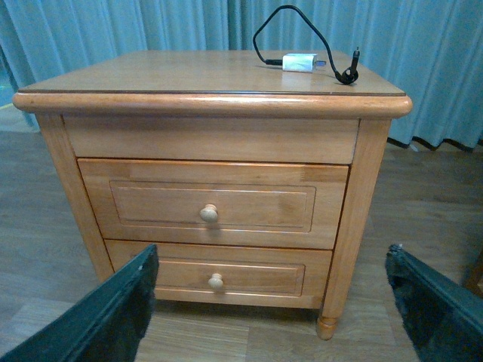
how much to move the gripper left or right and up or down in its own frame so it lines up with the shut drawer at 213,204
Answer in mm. Left: 51 mm / down: 174 mm.
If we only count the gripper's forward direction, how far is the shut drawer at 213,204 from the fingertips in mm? 288 mm.
